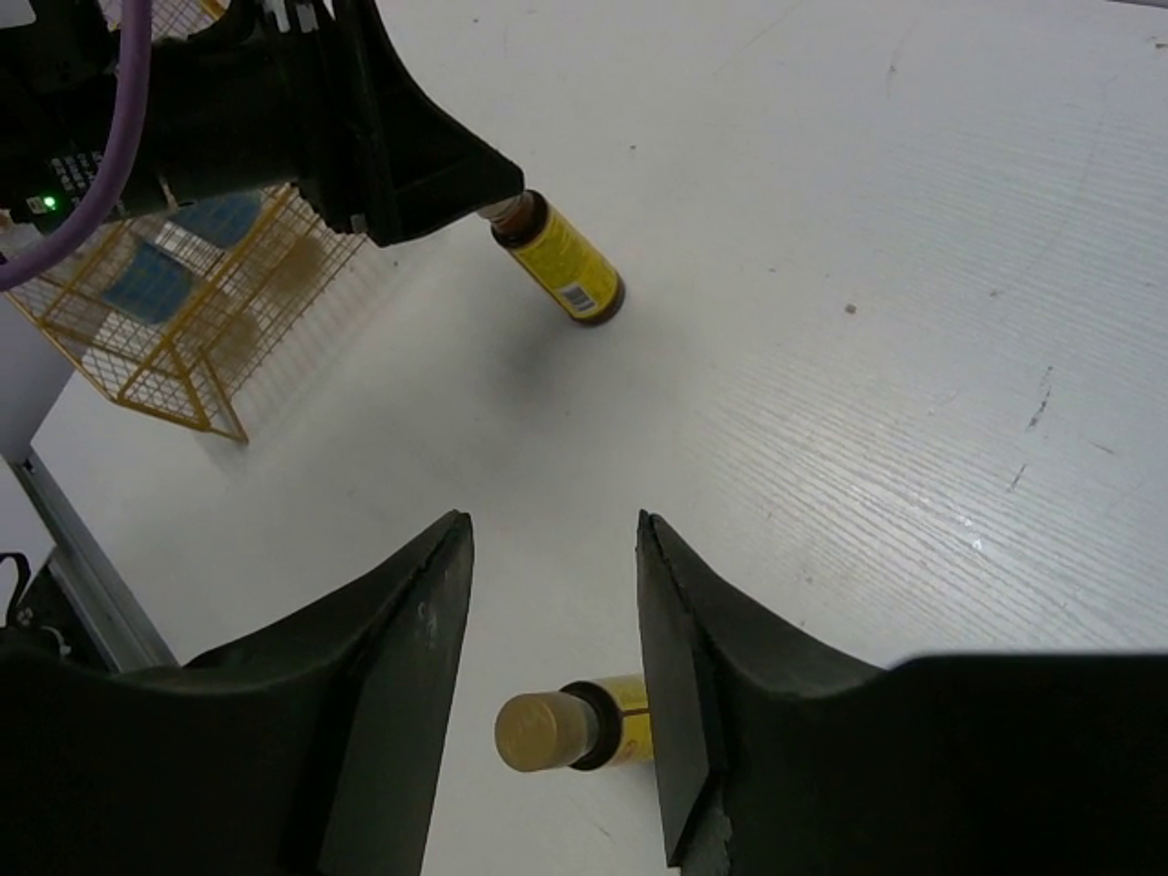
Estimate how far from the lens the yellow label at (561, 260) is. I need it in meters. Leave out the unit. 0.422
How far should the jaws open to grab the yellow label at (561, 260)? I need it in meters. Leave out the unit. 0.038
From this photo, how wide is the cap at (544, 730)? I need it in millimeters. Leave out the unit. 27
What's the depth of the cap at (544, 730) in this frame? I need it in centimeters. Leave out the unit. 26.7
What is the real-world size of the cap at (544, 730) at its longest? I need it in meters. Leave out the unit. 0.039
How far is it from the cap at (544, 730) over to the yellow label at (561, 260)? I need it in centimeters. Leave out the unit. 26.7
